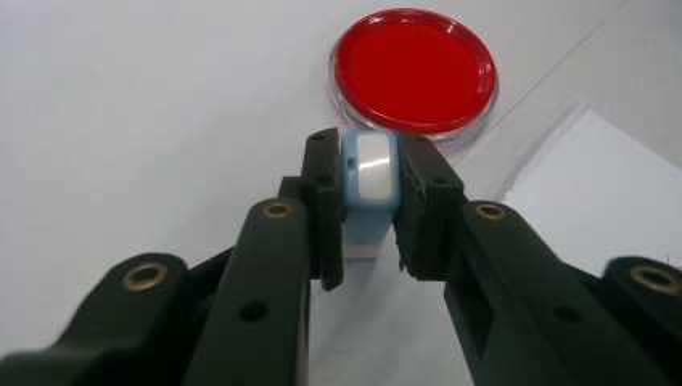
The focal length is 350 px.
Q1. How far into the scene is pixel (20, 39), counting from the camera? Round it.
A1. 7 inches

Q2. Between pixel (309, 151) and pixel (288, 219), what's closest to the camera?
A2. pixel (288, 219)

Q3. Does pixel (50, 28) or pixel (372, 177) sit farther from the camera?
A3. pixel (50, 28)

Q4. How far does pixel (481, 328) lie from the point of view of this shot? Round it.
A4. 3 inches

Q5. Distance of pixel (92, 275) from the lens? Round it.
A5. 5 inches

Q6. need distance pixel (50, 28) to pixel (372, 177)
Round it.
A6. 8 inches

